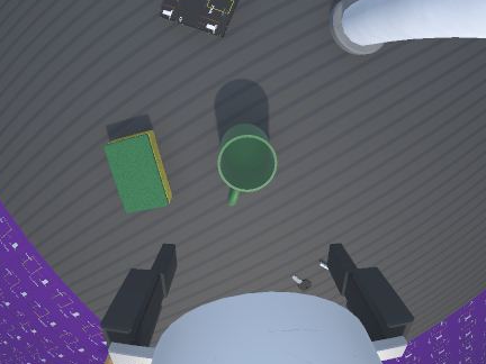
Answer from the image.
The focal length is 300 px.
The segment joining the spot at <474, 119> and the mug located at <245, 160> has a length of 0.438 m.
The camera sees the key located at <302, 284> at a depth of 0.531 m.
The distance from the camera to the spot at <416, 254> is 0.527 m.
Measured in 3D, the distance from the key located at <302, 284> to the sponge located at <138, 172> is 0.353 m.
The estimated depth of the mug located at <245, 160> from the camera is 0.444 m.
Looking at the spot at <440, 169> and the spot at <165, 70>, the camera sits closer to the spot at <165, 70>.
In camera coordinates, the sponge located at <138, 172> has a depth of 0.414 m.
